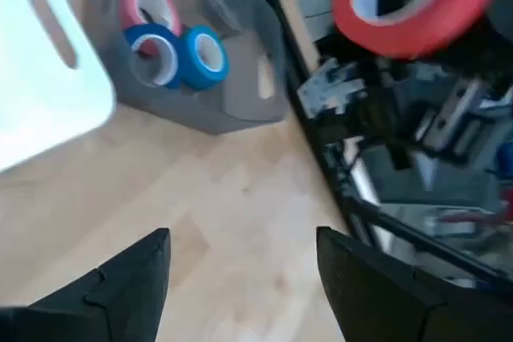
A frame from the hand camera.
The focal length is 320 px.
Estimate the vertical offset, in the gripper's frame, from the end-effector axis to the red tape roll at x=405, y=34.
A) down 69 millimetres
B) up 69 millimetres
B
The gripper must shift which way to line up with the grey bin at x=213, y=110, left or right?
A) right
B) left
B
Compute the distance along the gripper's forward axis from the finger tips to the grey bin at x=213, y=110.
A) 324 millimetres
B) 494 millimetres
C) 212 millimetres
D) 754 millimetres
C
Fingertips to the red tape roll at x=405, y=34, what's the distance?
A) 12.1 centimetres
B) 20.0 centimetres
A
